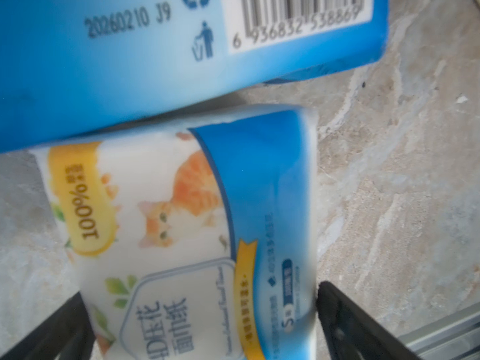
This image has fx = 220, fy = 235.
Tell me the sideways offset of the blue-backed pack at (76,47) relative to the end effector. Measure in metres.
0.036 metres to the left.
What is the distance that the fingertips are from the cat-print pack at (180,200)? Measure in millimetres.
About 48 millimetres.
